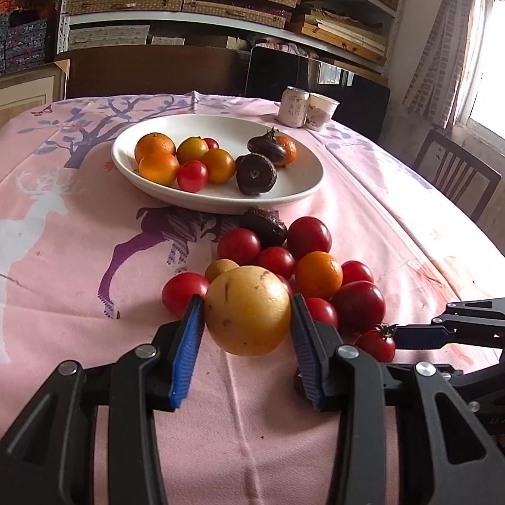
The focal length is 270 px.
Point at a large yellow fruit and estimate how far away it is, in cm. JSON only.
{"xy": [249, 316], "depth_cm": 10.5}
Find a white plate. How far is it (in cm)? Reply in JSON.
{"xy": [293, 186], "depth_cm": 31.2}
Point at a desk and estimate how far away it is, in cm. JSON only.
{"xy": [34, 255], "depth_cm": 16.6}
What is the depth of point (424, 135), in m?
1.239
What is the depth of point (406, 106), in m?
1.313
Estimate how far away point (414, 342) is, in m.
0.146
